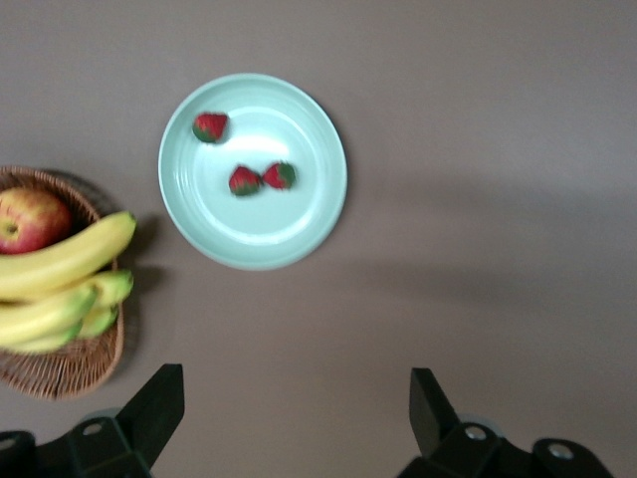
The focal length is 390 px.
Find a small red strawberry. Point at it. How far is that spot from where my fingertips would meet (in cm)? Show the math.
Where the fingertips would meet: at (297, 389), depth ≈ 16.4 cm
Small red strawberry: at (209, 124), depth ≈ 38.6 cm
Ahead = object depth − fingertip depth = 38.6 − 16.4 = 22.2 cm
Right of the fingertips ≈ -10.2 cm
Down from the fingertips ≈ -18.1 cm
Straight-line distance = √(ahead² + right² + down²) = √(22.2² + (-10.2)² + (-18.1)²) = 30.4 cm
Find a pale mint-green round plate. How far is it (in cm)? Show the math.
Location: (266, 229)
Edge pixels: (252, 74), (252, 269)
Span in pixels = 269 − 74 = 195 px
Real span ≈ 20.1 cm
Depth = focal length × real span / span in pixels = 390 × 20.1 / 195 = 40.2 cm
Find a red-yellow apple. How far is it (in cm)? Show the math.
Location: (36, 219)
Edge pixels: (36, 190), (36, 249)
Span in pixels = 249 − 190 = 59 px
Real span ≈ 6.1 cm
Depth = focal length × real span / span in pixels = 390 × 6.1 / 59 = 40.3 cm
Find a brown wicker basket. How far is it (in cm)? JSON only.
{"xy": [70, 372], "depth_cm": 48.2}
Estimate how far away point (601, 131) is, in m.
0.390
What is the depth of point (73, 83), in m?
0.415
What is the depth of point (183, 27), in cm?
39.6
